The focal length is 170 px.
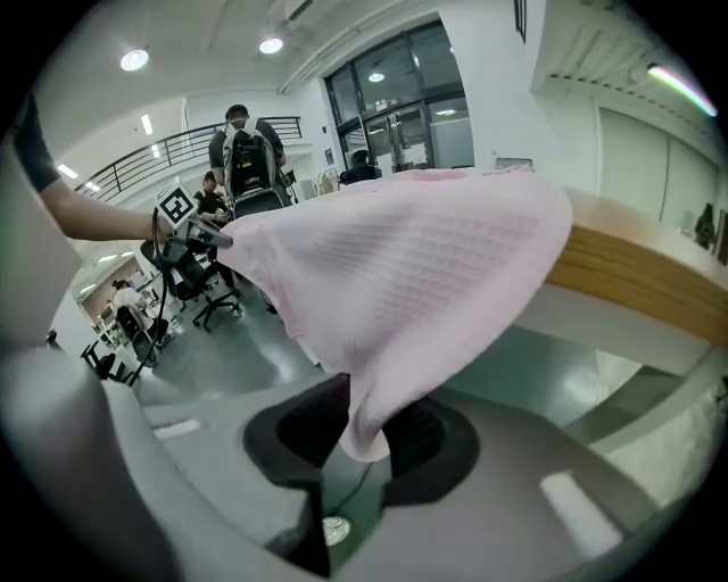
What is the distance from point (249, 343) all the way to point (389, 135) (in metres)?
4.924

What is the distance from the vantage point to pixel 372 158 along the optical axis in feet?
12.723

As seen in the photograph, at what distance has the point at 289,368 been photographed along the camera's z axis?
3.356 ft

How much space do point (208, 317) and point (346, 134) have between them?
5.476m

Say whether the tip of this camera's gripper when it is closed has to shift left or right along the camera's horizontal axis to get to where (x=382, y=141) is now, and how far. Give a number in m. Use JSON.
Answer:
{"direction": "right", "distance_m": 0.438}

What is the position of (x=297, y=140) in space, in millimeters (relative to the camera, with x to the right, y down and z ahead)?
(-2068, -4601, 4008)

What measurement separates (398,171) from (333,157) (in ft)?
6.577

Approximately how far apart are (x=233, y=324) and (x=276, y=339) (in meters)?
0.678

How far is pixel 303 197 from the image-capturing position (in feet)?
17.105

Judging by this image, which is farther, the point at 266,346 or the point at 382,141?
the point at 382,141

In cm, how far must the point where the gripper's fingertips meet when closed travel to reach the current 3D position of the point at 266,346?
141.6

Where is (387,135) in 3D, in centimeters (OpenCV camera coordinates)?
(53.3, -378.7, 330.4)

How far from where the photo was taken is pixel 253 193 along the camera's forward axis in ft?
3.052

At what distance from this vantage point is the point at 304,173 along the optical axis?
5.190m

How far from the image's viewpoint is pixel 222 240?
0.320m

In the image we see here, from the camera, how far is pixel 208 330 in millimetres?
1467

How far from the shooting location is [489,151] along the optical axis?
2.157 metres

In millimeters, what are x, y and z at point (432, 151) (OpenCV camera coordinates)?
(1475, -3059, 2995)

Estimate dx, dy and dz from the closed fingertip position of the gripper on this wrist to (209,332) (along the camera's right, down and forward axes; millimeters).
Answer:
(-1660, 391, 1330)

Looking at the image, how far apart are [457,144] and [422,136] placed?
0.800 meters

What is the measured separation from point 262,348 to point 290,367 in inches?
14.81

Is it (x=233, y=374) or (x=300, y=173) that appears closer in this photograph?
(x=233, y=374)

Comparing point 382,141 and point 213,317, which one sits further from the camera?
point 382,141

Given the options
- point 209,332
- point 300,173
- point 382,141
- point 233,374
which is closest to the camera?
point 233,374

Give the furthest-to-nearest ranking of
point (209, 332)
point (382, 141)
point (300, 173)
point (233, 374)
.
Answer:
point (300, 173) > point (382, 141) > point (209, 332) > point (233, 374)

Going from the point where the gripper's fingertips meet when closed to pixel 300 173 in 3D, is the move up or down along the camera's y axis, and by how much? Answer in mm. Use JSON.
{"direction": "up", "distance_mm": 4334}

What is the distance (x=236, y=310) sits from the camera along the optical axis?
1696 millimetres
